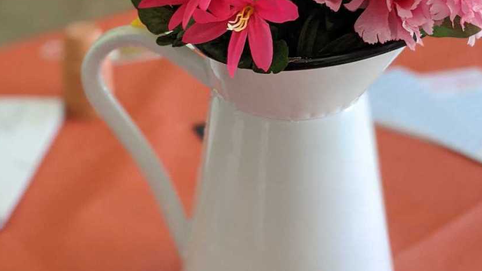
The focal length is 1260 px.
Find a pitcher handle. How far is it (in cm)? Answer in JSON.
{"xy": [132, 128], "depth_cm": 89.0}
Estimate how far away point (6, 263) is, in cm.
99.1
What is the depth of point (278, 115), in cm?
78.4
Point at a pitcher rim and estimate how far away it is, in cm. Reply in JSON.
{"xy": [334, 58], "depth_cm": 73.5}
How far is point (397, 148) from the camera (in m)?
1.165
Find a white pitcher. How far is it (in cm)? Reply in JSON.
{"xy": [276, 226], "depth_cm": 81.2}
